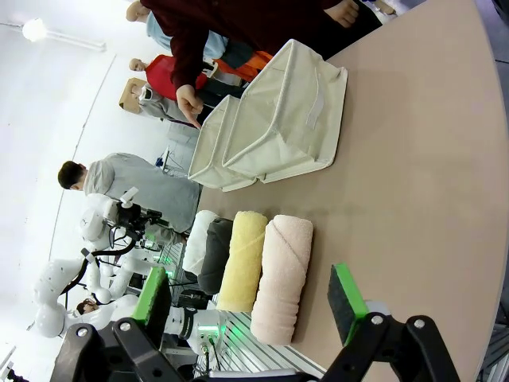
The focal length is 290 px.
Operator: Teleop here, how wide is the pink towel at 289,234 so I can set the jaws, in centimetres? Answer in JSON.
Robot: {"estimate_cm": 7.0}
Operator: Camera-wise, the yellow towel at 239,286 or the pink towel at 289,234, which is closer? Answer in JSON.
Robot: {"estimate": "pink towel"}
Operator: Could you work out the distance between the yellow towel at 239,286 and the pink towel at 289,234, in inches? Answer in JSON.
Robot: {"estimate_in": 7.6}
